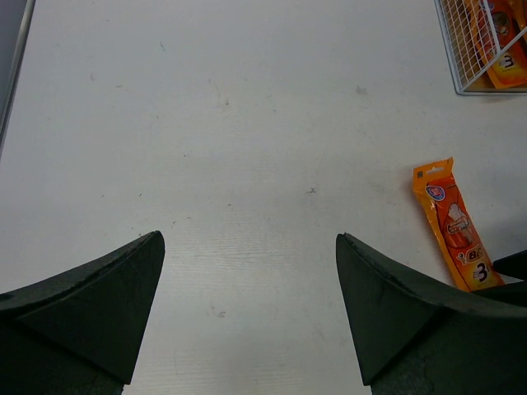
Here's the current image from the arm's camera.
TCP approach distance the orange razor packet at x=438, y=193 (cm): 17.8
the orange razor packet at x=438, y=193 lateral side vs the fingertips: right
